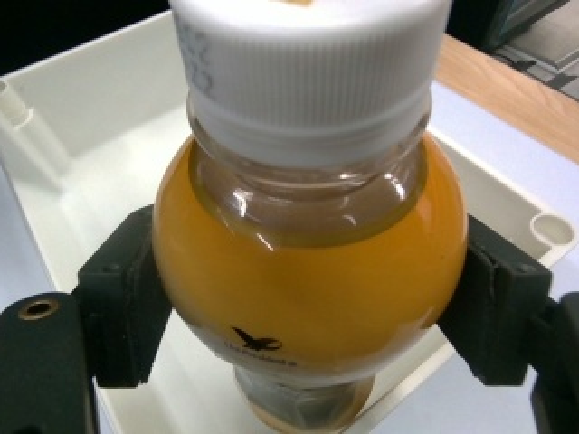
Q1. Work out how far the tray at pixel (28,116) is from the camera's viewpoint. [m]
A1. 0.264 meters.

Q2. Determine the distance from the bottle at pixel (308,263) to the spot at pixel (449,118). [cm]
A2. 31.7 centimeters.

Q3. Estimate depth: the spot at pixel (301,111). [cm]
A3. 4.8 centimeters.

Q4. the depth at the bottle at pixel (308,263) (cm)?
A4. 6.2 centimeters.

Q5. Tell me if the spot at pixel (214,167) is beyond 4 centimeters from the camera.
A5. Yes.

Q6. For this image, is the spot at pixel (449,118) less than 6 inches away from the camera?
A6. No.

